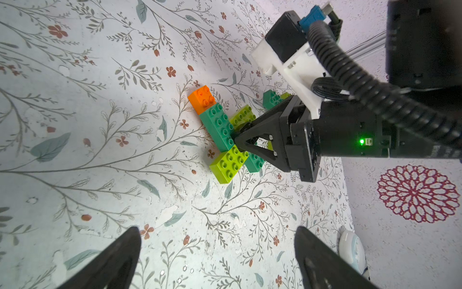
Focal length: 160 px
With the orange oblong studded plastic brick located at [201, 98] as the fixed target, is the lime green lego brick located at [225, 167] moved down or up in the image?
up
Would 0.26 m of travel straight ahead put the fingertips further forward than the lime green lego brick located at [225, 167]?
yes
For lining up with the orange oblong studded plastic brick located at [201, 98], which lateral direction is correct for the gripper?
left
